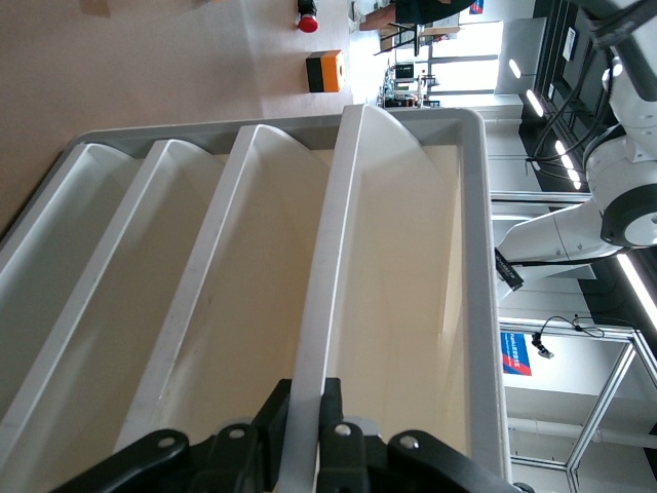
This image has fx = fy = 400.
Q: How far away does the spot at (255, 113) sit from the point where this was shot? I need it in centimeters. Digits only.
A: 60.3
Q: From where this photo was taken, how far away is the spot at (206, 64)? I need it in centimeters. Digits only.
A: 46.7
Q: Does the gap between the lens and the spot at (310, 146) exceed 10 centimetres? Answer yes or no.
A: Yes
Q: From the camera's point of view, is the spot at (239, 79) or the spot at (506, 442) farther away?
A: spot at (239, 79)
